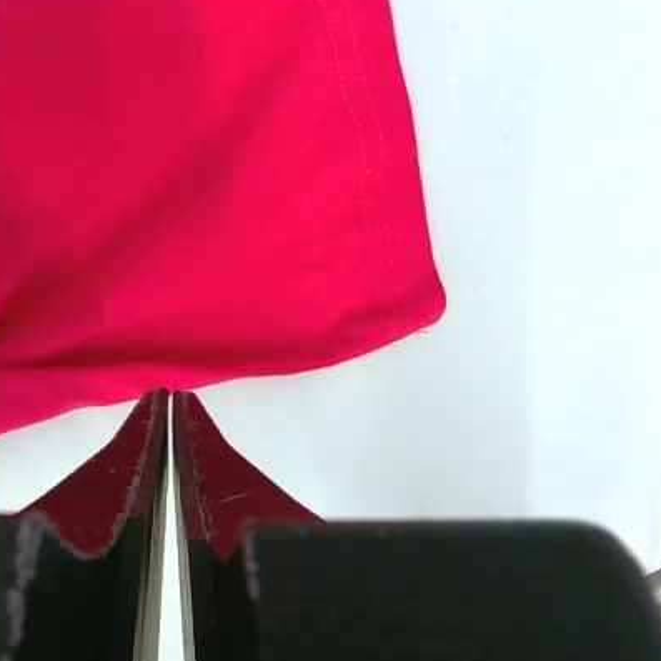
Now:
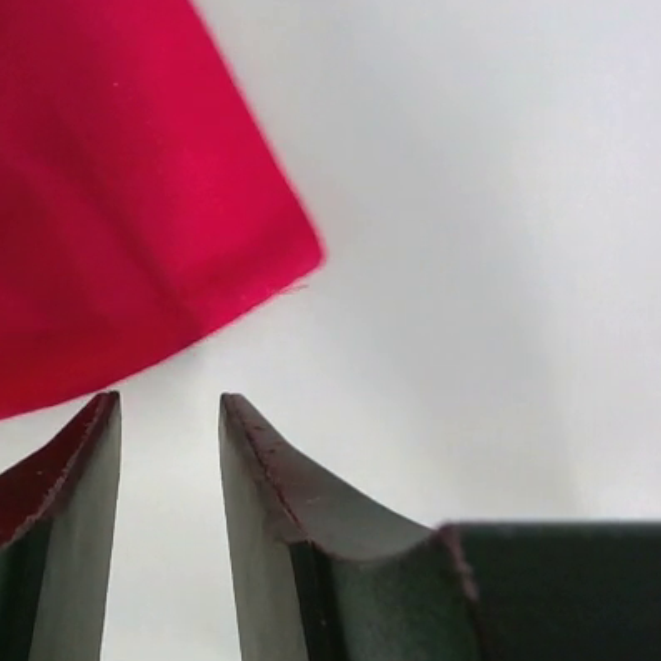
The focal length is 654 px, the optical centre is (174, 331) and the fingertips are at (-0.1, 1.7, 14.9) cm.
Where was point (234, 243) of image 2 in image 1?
[397, 290]
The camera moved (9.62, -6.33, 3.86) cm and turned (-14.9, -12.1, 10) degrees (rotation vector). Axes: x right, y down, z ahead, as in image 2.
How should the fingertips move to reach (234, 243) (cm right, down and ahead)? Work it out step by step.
In image 1: (397, 290)
Lens distortion: small
With the camera's turn undone = (397, 290) rotated by (14.9, 12.1, -10) degrees = (558, 39)
Parallax in x = 558 - 234 = 324 px
Pixels from centre = 558 - 174 = 384 px
Depth = (focal length × move right - pixels from centre × move ahead) / parallax = (654 × 9.62 - 384 × 3.86) / 324 = (6291.48 - 1482.24) / 324 = 4809.24 / 324 = 14.8 cm
Right of the camera = (x - centre x) × depth / focal length = (234 - 174) × 14.8 / 654 = 1.4 cm
Down from the camera = (y - centre y) × depth / focal length = (243 - 331) × 14.8 / 654 = -2.0 cm
Offset = (right, down, depth) - fingertips = (1.4, -2.0, 14.8) - (-0.1, 1.7, 14.9) = (1.5, -3.7, -0.1) cm
Would closing now pinch that exact spot? no
